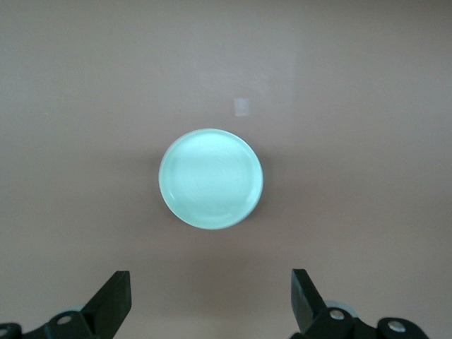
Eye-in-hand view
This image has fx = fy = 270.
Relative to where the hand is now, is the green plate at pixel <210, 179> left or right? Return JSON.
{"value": "left"}
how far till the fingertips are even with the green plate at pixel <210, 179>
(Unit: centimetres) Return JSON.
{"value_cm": 34.3}
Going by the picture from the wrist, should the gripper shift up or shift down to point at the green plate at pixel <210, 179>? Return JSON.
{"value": "up"}
